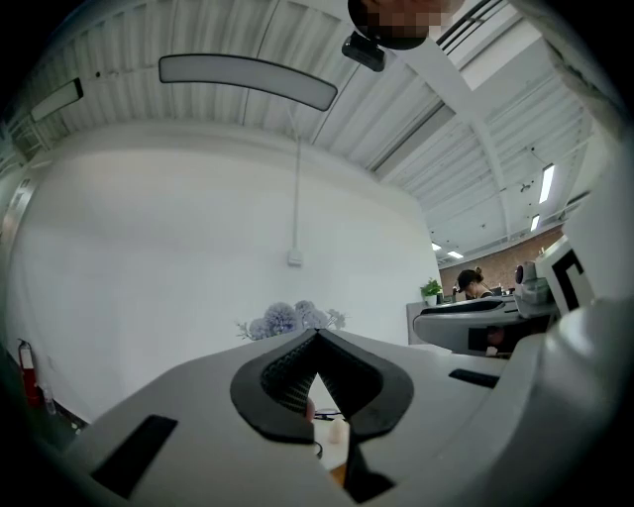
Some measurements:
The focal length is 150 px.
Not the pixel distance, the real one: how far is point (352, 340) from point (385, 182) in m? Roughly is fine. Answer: It's about 2.0 m.
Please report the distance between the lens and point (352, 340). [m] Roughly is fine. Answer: I'd estimate 0.1 m.
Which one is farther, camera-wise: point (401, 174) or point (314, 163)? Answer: Point (401, 174).
